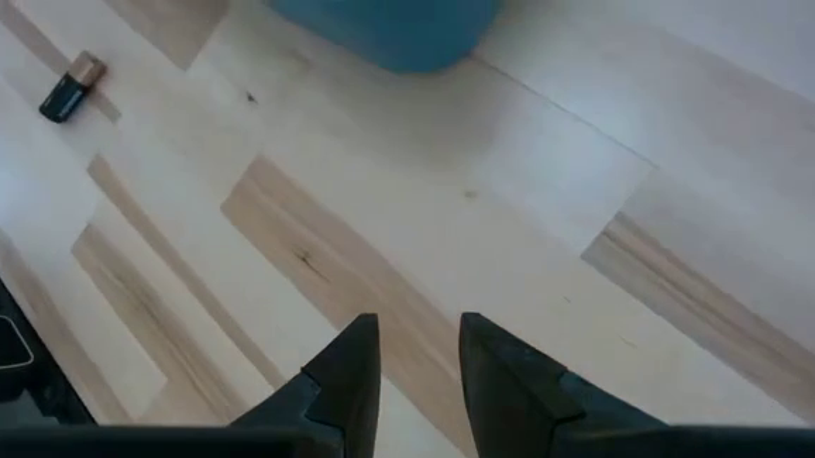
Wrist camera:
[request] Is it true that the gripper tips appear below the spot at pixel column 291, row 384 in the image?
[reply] No.
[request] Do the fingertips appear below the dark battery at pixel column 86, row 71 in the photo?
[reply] Yes.
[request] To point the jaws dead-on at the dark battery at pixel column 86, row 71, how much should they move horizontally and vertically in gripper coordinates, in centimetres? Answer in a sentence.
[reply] The in-plane displacement from the gripper axis to the dark battery at pixel column 86, row 71 amounts to 18.6 centimetres left and 6.6 centimetres up.
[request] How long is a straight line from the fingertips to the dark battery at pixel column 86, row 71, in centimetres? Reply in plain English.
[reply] Straight-line range from the fingertips to the dark battery at pixel column 86, row 71: 28.5 centimetres.
